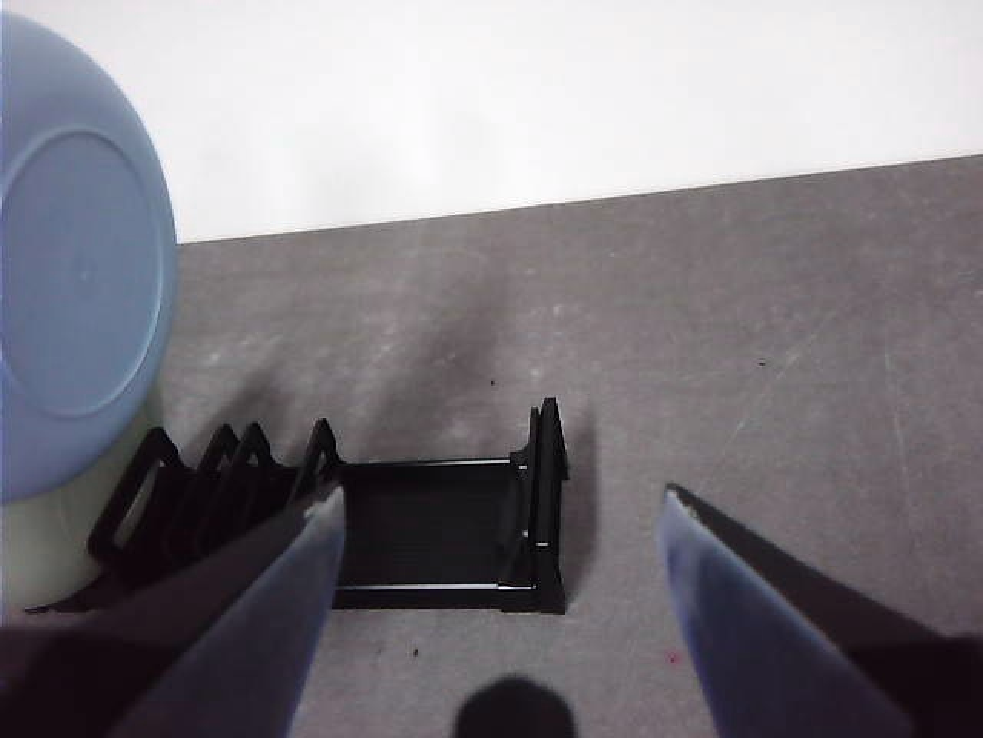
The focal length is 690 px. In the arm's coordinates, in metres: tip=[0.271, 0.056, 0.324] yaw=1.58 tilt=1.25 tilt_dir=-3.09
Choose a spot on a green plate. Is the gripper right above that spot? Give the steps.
Green plate: pixel (33, 538)
Where the gripper would land: below the picture
Gap right in the picture ≈ -0.304 m
Gap up in the picture ≈ 0.163 m
Picture right, in the arm's axes = (cos(yaw), sin(yaw)) = (cos(1.58), sin(1.58)) = (-0.009, 1.000)
Picture up, in the arm's axes = (-sin(yaw), cos(yaw)) = (-1.000, -0.009)
Move = gap right * picture right + gap up * picture up = -0.304 * (-0.009, 1.000) + 0.163 * (-1.000, -0.009) = (-0.160, -0.305) m
Target = tip + move = (0.271, 0.056) + (-0.160, -0.305) = (0.111, -0.249) m
Length of the move = sqrt((-0.160)^2 + (-0.305)^2) = 0.344 m
Lined up (within 0.02 m)? 0.344 >= 0.02, so no
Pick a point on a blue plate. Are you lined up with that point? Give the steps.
Blue plate: pixel (77, 279)
Where the gripper would land: below the picture
Gap right in the picture ≈ -0.191 m
Gap up in the picture ≈ 0.172 m
Picture right, in the arm's axes = (cos(yaw), sin(yaw)) = (cos(1.58), sin(1.58)) = (-0.009, 1.000)
Picture up, in the arm's axes = (-sin(yaw), cos(yaw)) = (-1.000, -0.009)
Move = gap right * picture right + gap up * picture up = -0.191 * (-0.009, 1.000) + 0.172 * (-1.000, -0.009) = (-0.170, -0.193) m
Target = tip + move = (0.271, 0.056) + (-0.170, -0.193) = (0.101, -0.137) m
Length of the move = sqrt((-0.170)^2 + (-0.193)^2) = 0.257 m
Lined up (within 0.02 m)? 0.257 >= 0.02, so no
